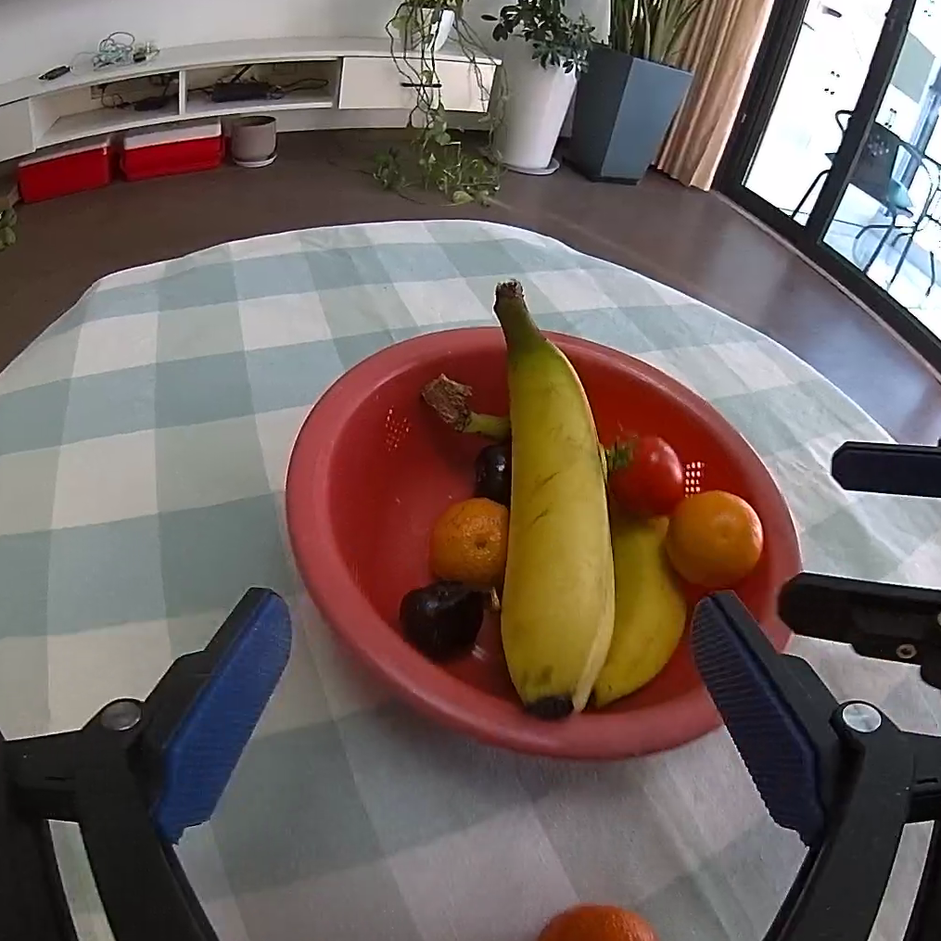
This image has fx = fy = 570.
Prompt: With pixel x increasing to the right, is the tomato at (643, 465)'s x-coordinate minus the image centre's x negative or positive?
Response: positive

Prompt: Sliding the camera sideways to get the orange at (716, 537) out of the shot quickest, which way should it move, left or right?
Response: left

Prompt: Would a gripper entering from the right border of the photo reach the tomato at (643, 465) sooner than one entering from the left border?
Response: yes

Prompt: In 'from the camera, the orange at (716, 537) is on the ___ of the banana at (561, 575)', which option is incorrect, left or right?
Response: left

